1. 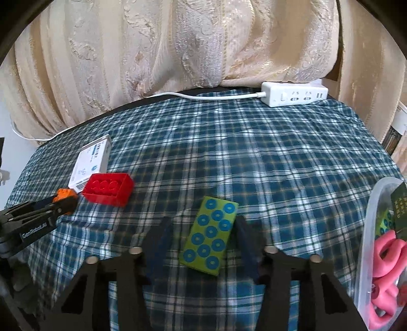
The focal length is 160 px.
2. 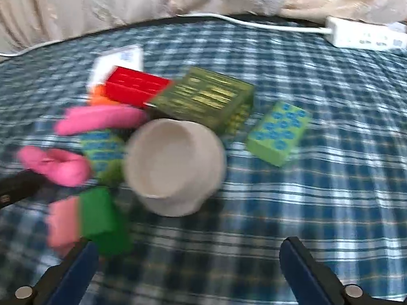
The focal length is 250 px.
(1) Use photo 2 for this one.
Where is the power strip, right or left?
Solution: right
